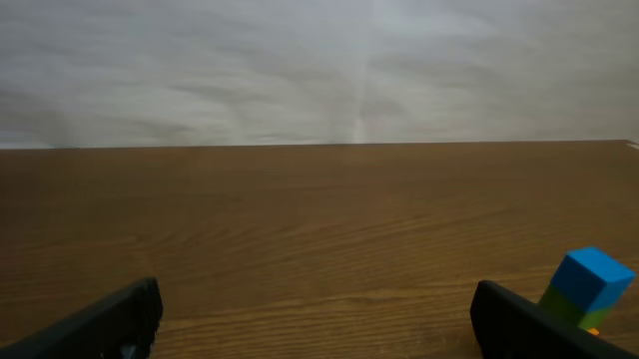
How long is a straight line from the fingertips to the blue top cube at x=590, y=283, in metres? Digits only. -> 0.223
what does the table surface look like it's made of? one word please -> wood
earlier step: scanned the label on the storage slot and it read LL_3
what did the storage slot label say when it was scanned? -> the slot label read LL_3.
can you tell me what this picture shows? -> a mostly empty brown tabletop in front of a pale backdrop, with two dark gripper fingers at the bottom and a blue and green block by the right one.
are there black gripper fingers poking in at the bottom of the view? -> yes, two of them
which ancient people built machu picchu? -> the inca
